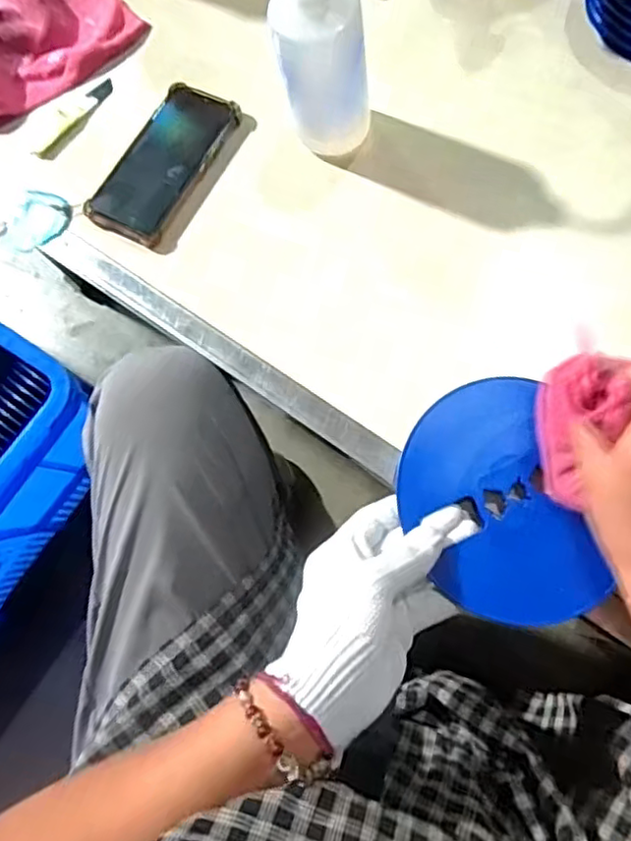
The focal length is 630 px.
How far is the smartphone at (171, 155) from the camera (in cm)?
58.6
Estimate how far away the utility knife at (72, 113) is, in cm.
62.1
